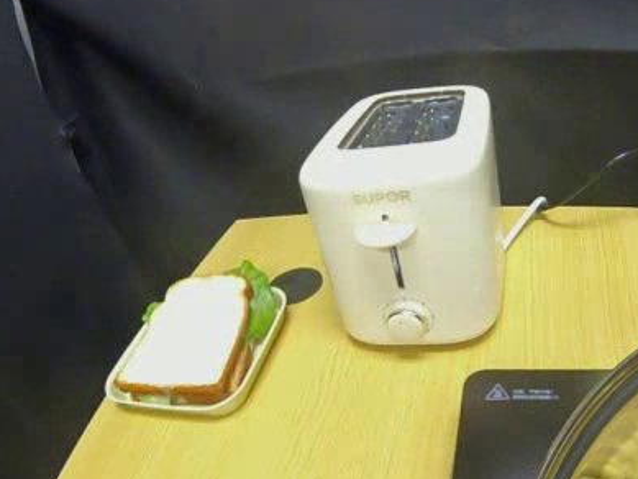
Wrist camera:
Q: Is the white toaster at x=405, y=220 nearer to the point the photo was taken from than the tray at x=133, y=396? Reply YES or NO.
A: YES
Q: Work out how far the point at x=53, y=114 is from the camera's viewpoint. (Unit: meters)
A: From where the picture was taken, the point at x=53, y=114 is about 0.622 m away.
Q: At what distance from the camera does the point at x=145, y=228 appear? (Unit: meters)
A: From the lens, the point at x=145, y=228 is about 0.724 m away.
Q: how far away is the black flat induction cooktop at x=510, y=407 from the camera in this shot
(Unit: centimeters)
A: The z-distance from the camera to the black flat induction cooktop at x=510, y=407 is 24.8 cm.
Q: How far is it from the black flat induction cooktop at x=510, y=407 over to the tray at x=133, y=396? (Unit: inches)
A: The direct distance between the black flat induction cooktop at x=510, y=407 and the tray at x=133, y=396 works out to 10.9 in.
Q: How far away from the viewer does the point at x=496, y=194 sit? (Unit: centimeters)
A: The estimated depth of the point at x=496, y=194 from the camera is 37.4 cm.
